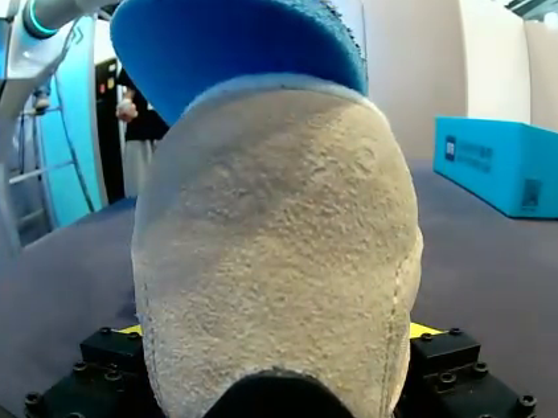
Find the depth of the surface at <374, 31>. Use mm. 1535 mm
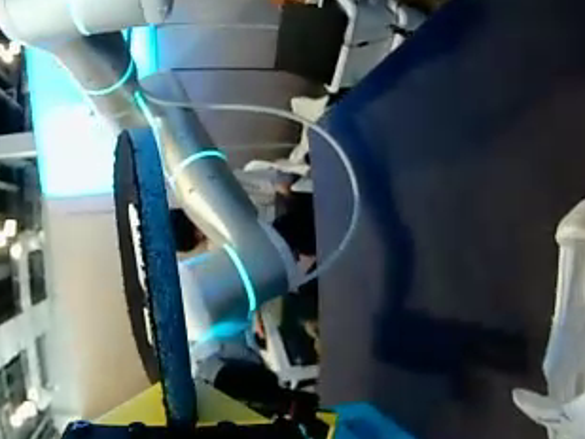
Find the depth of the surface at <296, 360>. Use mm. 1748 mm
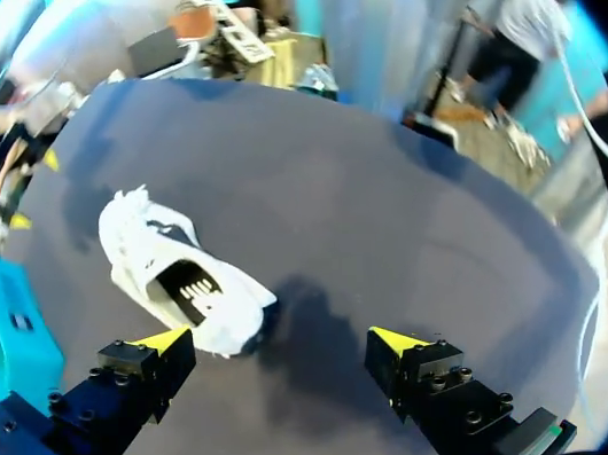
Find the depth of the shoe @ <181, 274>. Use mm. 241 mm
